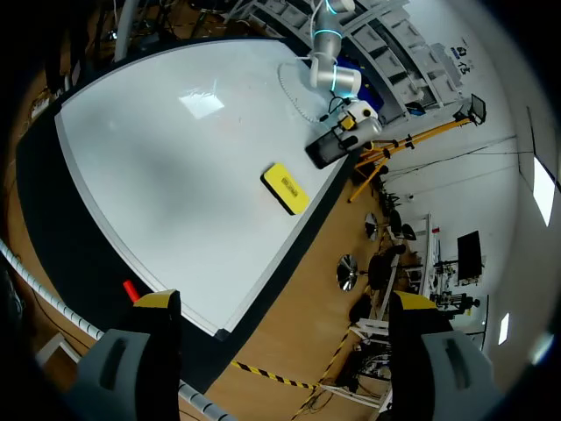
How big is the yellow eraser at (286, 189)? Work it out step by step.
Physical size: about 10.9 cm
Edges: (269, 169), (303, 209)
Size in pixels = sqrt((303 - 269)^2 + (209 - 169)^2) = 52 px
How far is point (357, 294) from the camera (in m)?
1.777
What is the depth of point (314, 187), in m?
0.461
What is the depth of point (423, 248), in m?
2.936
